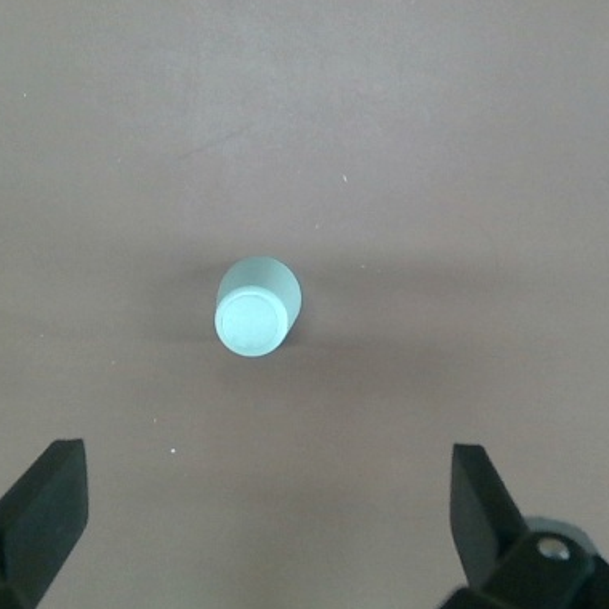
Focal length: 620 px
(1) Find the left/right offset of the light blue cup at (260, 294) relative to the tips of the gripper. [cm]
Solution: The left/right gap between the gripper fingers and the light blue cup at (260, 294) measures 2.9 cm to the left.
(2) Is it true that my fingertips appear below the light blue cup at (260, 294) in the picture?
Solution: Yes.
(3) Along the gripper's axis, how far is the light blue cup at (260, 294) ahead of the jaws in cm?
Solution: The along-axis distance from the fingertips to the light blue cup at (260, 294) works out to 30.8 cm.
